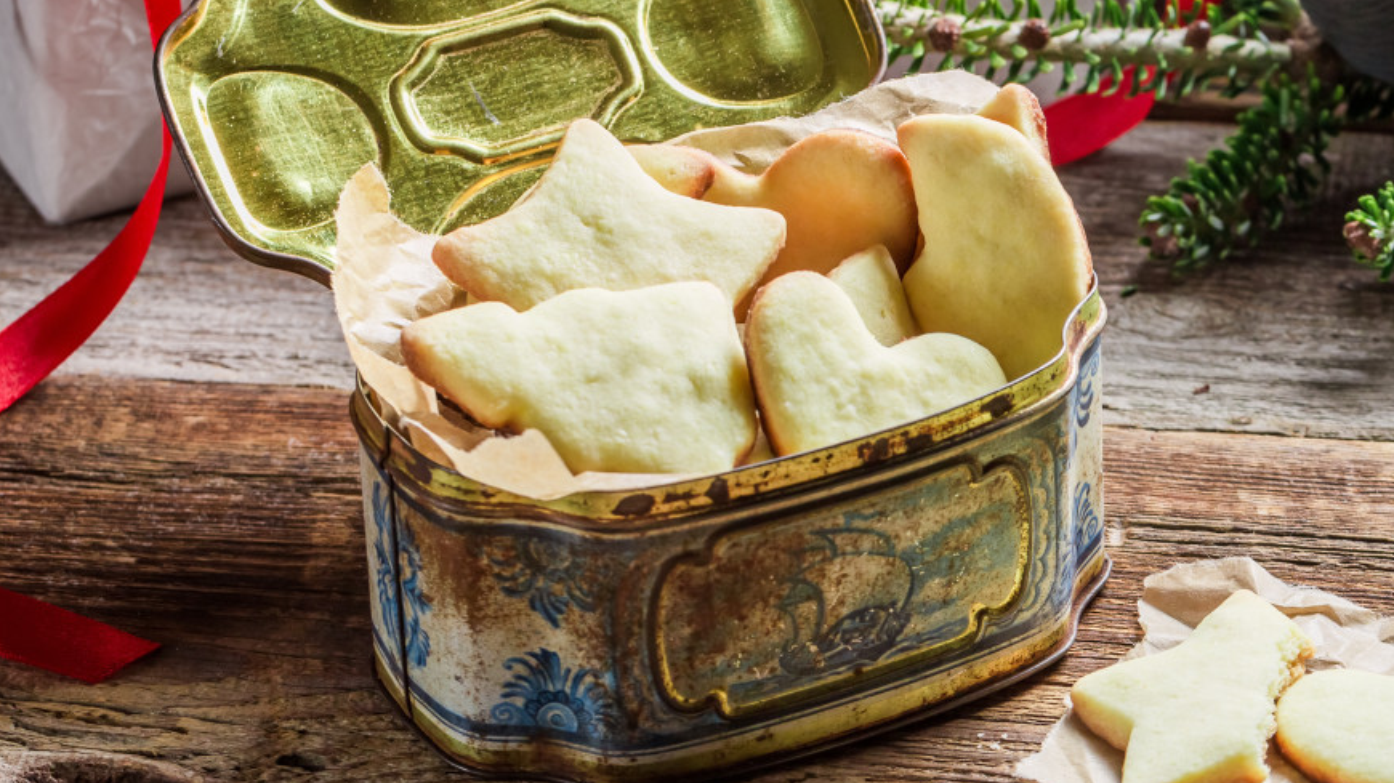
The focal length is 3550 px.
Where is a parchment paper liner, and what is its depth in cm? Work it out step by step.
Location: (419, 287)
Opposite edges: (367, 380), (966, 72)
Apparent size = sqrt((966 - 367)^2 + (380 - 72)^2) = 674 px
Actual size: about 13.1 cm
Distance from the camera = focal length * actual size / apparent size = 3550 * 13.1 / 674 = 69.0 cm
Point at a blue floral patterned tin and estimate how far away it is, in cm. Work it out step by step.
Location: (739, 591)
Opposite edges: (375, 654), (1098, 526)
Apparent size = sqrt((1098 - 375)^2 + (654 - 526)^2) = 734 px
Actual size: about 13.5 cm
Distance from the camera = focal length * actual size / apparent size = 3550 * 13.5 / 734 = 65.3 cm
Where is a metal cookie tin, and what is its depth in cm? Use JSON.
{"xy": [459, 138], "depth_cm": 74.4}
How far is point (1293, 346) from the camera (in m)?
0.79
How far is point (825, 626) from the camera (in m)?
0.66
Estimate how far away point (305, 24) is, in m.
0.75
